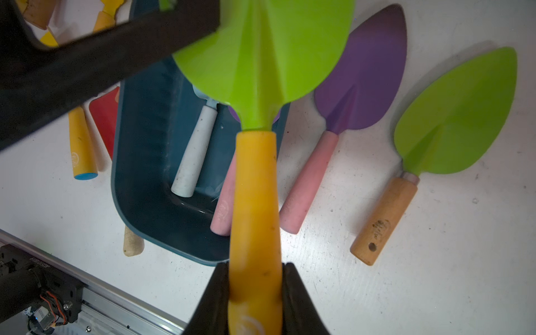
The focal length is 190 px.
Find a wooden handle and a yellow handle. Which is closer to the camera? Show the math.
Wooden handle: pixel (367, 246), depth ≈ 17.2 cm
Yellow handle: pixel (255, 270), depth ≈ 6.8 cm
Compare the depths: 6.8 < 17.2
Answer: yellow handle
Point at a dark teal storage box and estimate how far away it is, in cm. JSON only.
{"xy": [160, 106], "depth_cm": 23.4}
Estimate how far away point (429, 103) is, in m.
0.176
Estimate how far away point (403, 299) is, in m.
0.200
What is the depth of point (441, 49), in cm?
17.5
